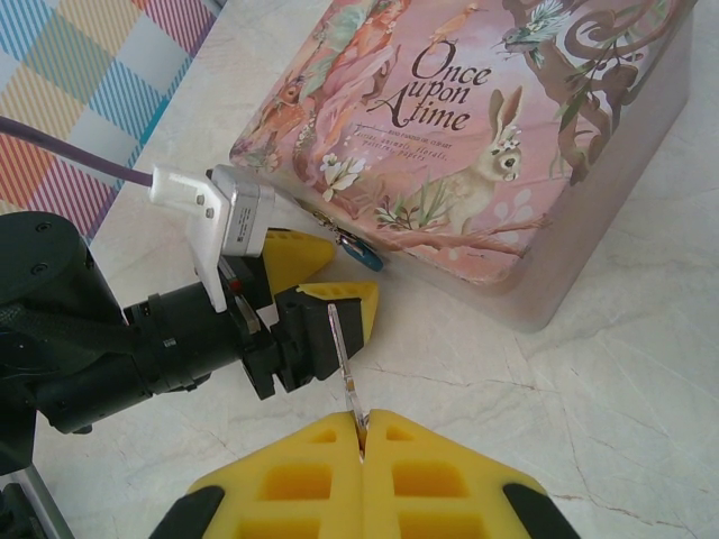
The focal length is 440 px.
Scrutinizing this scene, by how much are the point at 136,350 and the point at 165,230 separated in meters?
0.319

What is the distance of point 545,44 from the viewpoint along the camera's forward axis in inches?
8.45

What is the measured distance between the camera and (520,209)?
189 millimetres

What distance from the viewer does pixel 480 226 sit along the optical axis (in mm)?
197

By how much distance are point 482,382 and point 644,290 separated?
0.098 m

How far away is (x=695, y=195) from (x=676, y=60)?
70mm

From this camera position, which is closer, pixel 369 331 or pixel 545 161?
pixel 545 161

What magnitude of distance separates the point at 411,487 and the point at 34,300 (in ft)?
0.587

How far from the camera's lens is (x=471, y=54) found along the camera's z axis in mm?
240

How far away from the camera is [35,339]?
189 millimetres

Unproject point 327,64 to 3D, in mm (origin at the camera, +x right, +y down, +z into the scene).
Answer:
(-19, -147, 312)

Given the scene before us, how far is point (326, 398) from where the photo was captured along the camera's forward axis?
0.311 meters

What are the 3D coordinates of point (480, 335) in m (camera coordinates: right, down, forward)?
(0.076, 0.039, 0.267)

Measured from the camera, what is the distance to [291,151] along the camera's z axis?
11.67 inches

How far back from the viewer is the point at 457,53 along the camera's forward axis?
24.6 cm

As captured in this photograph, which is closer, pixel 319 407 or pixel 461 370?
pixel 461 370

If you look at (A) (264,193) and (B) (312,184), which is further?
(B) (312,184)
